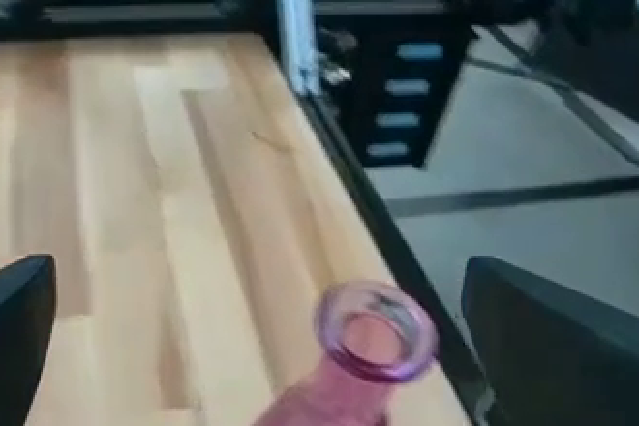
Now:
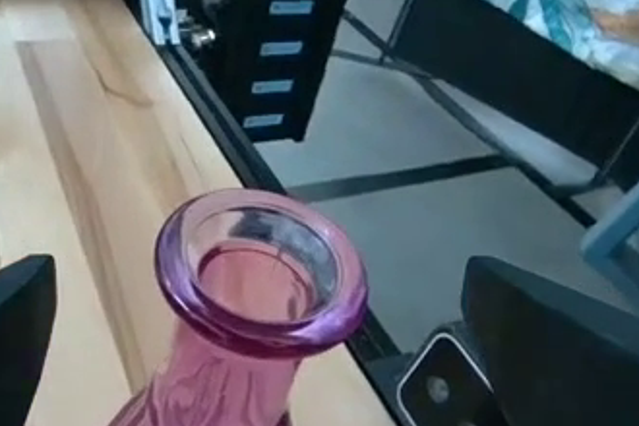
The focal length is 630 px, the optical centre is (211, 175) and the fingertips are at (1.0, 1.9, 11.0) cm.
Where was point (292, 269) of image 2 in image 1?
[396, 332]
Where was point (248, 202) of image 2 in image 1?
[378, 290]
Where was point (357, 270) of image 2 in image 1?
[432, 337]
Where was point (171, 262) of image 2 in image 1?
[327, 320]
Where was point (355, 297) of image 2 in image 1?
[425, 354]
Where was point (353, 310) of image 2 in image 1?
[420, 362]
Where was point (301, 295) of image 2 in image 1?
[397, 348]
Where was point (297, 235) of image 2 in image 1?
[401, 315]
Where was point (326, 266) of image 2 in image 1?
[415, 333]
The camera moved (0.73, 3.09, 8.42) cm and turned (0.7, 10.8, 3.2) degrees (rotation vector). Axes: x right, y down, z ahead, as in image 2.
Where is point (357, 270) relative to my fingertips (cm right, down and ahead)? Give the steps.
Match in image 1: (432, 337)
Lens distortion: small
With the camera's turn undone = (432, 337) rotated by (-0.7, -10.8, -3.2) degrees = (314, 329)
Disparity in y = 329 - 270 = 59 px
Pixels from centre = 329 - 175 = 154 px
Depth = (focal length * move down - pixels from centre * move ahead) / disparity = (630 * 3.09 - 154 * 8.42) / 59 = (1946.7 - 1296.68) / 59 = 650.02 / 59 = 11.0 cm
Right of the camera = (x - centre x) * depth / focal length = (357 - 211) * 11.0 / 630 = 2.5 cm
Down from the camera = (y - centre y) * depth / focal length = (270 - 175) * 11.0 / 630 = 1.7 cm
From the fingertips = (right, down, depth) - fingertips = (2.5, 1.7, 11.0) - (1.0, 1.9, 11.0) = (1.5, -0.2, 0.0) cm
If I closed now, would that point be between the fingertips? yes
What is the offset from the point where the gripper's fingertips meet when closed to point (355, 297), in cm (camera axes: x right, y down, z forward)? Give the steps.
Match in image 1: (425, 354)
Lens distortion: small
With the camera's turn undone = (425, 354) rotated by (-0.7, -10.8, -3.2) degrees = (309, 346)
Disparity in y = 346 - 297 = 49 px
Pixels from centre = 346 - 175 = 171 px
Depth = (focal length * move down - pixels from centre * move ahead) / disparity = (630 * 3.09 - 171 * 8.42) / 49 = (1946.7 - 1439.82) / 49 = 506.88 / 49 = 10.3 cm
Right of the camera = (x - centre x) * depth / focal length = (355 - 211) * 10.3 / 630 = 2.4 cm
Down from the camera = (y - centre y) * depth / focal length = (297 - 175) * 10.3 / 630 = 2.0 cm
From the fingertips = (right, down, depth) - fingertips = (2.4, 2.0, 10.3) - (1.0, 1.9, 11.0) = (1.4, 0.1, -0.7) cm
If I closed now, would that point be between the fingertips? yes
